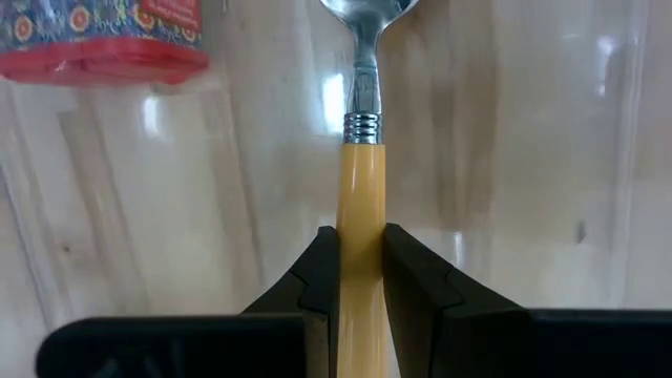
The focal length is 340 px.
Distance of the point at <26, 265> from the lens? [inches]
7.7 inches

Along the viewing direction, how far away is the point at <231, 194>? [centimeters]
15.1 centimeters

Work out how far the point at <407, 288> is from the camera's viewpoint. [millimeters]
79 millimeters

